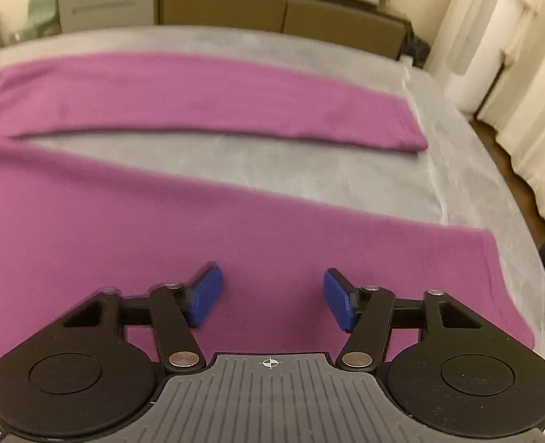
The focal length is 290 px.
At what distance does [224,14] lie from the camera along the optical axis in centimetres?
103.1

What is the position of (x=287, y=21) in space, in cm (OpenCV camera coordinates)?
(6.3, -86.8, 105.9)

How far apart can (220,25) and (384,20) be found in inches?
29.05

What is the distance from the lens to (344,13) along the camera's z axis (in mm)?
1020

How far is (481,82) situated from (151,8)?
1.68 meters

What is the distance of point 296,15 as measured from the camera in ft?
3.41

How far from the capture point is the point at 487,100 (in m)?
1.20

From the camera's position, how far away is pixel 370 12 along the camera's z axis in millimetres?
1033

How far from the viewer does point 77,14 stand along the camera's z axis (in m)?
0.94

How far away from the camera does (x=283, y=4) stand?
3.301 feet

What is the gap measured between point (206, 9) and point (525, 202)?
1.77m

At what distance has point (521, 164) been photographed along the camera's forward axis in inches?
44.13

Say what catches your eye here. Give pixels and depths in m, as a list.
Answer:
- cabinet [228,2]: 0.999 m

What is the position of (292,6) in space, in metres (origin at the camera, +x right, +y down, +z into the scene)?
(0.084, -0.921, 1.013)
